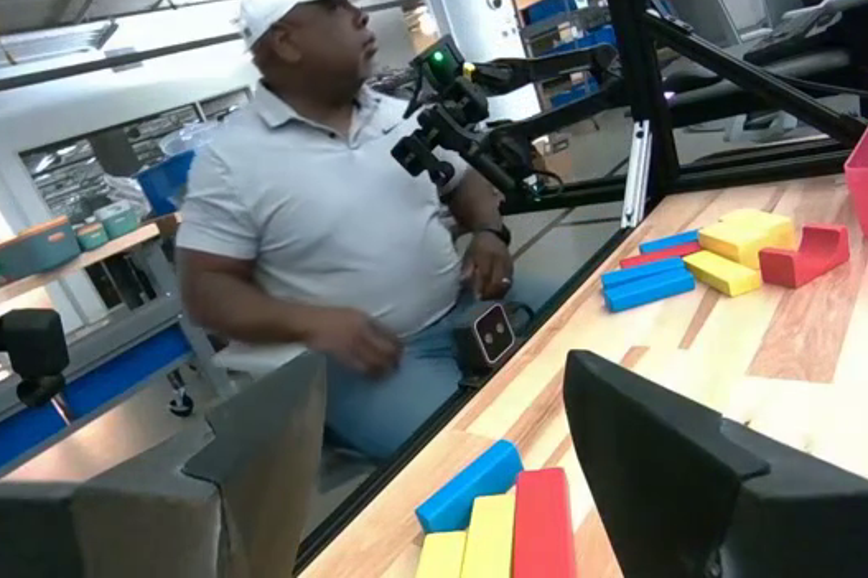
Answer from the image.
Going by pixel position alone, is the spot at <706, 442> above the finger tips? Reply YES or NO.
NO
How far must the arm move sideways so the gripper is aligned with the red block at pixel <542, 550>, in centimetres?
6.5 cm to the right
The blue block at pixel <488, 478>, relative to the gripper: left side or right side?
right
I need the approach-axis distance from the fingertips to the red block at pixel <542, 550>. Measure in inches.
approx. 4.4 in
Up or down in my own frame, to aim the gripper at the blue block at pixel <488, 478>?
down
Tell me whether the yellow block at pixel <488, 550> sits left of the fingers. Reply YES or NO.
NO
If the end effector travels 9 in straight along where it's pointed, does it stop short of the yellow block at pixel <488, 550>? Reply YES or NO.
NO
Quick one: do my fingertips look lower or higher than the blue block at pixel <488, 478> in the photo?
higher
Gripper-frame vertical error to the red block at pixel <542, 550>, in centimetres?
16.7 cm down
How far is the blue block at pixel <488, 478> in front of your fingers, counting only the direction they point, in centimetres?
approx. 17.4 cm
